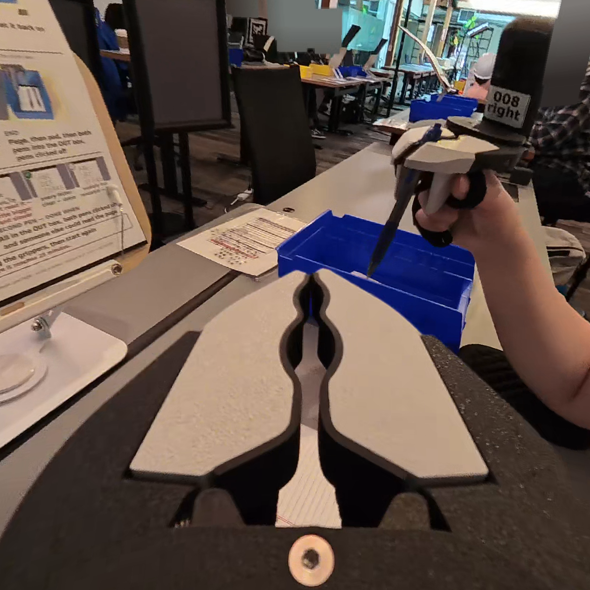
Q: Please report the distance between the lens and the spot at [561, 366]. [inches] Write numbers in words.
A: Sixteen inches.
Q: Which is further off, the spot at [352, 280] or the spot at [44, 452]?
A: The spot at [352, 280].
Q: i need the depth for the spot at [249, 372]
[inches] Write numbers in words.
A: Three inches.
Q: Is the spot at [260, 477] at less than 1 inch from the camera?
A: No.
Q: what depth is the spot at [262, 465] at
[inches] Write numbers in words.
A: Three inches.
